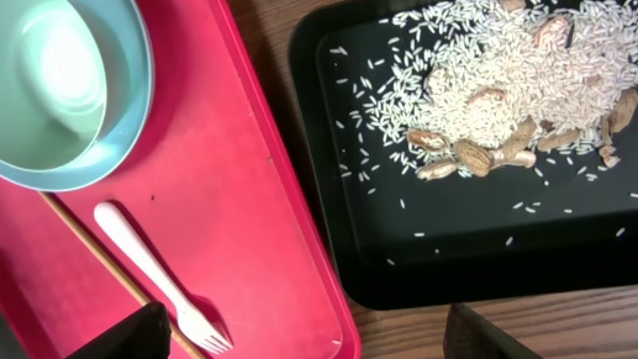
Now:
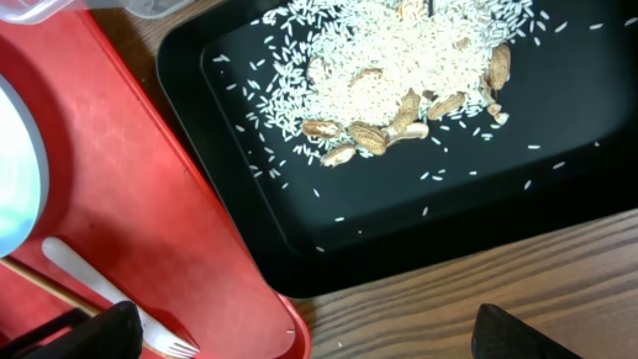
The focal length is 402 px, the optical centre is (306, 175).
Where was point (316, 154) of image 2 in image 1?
[413, 165]
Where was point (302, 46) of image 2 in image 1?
[427, 53]
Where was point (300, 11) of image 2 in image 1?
[433, 19]
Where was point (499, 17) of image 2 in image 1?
[634, 61]
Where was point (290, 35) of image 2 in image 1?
[417, 40]
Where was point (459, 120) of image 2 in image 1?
[567, 156]
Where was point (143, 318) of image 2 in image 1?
[183, 306]
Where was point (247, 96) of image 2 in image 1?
[356, 94]
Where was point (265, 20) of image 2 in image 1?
[395, 21]
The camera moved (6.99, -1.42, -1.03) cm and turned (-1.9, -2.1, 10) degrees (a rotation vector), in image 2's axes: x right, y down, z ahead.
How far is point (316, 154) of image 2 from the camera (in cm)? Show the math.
Match in image 1: (413, 165)
Lens distortion: small
With the camera's turn undone = (413, 165) rotated by (1.9, 2.1, -10) degrees = (425, 132)
Parallax in x = 425 - 316 = 109 px
Pixels from centre = 425 - 306 = 119 px
Depth = (focal length × move right - pixels from centre × move ahead) / parallax = (402 × 6.99 - 119 × (-1.03)) / 109 = (2809.98 - (-122.57)) / 109 = 2932.55 / 109 = 26.9 cm
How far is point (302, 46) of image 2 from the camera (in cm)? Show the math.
Match in image 1: (427, 53)
Lens distortion: small
With the camera's turn undone = (427, 53) rotated by (1.9, 2.1, -10) degrees = (420, 16)
Parallax in x = 420 - 302 = 118 px
Pixels from centre = 420 - 306 = 114 px
Depth = (focal length × move right - pixels from centre × move ahead) / parallax = (402 × 6.99 - 114 × (-1.03)) / 118 = (2809.98 - (-117.42)) / 118 = 2927.4 / 118 = 24.8 cm
